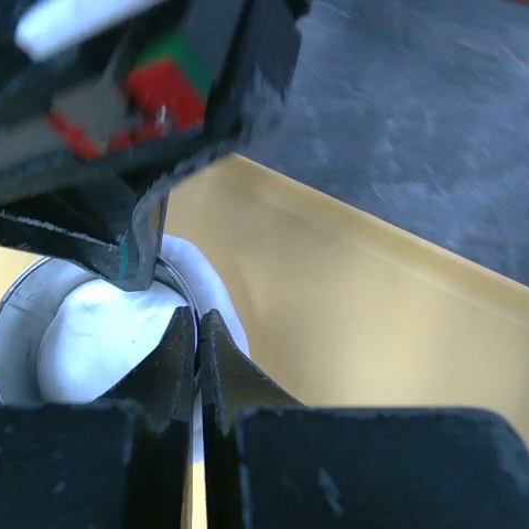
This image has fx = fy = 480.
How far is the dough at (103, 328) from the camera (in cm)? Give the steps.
Actual size ≈ 5.0 cm
Edge pixels: (41, 391), (140, 292)
Size in the image = √((140 - 41)² + (391 - 292)²) = 140 px
Depth = focal length × actual size / size in the image = 480 × 5.0 / 140 = 17.1 cm
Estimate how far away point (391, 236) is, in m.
0.18
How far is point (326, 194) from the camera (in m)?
0.19
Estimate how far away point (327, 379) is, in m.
0.17
